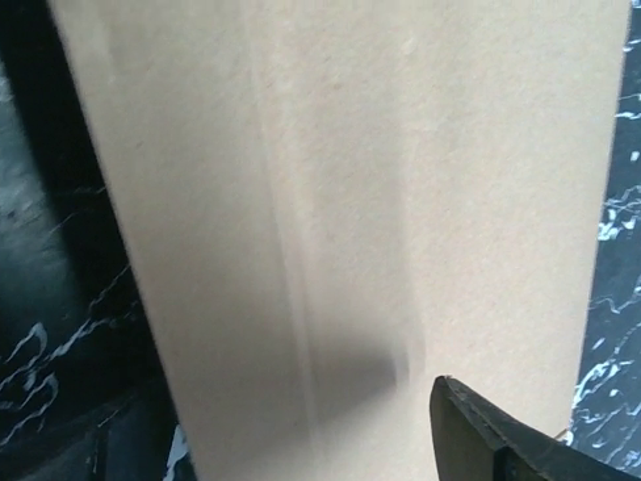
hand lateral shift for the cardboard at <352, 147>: right 1.3 centimeters
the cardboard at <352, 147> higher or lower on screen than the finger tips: higher
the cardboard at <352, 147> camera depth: 12.3 centimeters
